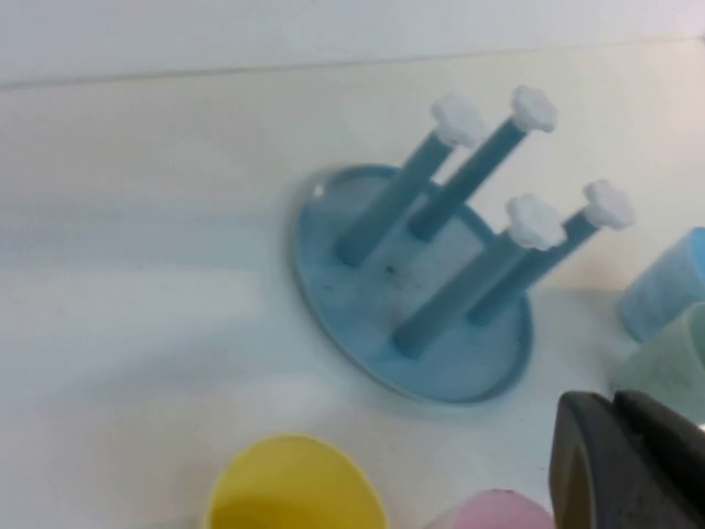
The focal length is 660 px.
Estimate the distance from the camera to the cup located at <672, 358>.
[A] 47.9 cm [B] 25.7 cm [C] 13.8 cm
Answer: A
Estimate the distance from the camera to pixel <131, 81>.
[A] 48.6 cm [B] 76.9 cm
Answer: A
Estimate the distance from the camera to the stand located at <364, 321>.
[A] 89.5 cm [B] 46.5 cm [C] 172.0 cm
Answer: B
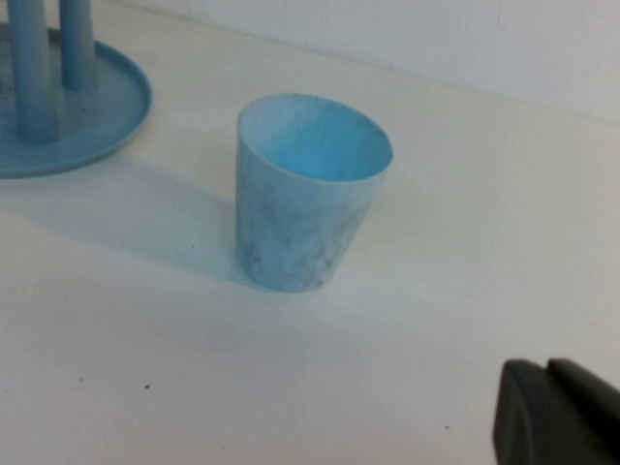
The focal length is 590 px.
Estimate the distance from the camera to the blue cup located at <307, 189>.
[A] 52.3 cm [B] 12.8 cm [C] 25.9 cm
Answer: C
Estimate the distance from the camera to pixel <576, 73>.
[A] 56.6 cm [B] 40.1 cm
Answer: A
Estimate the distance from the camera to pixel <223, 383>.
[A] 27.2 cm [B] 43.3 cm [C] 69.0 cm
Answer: A
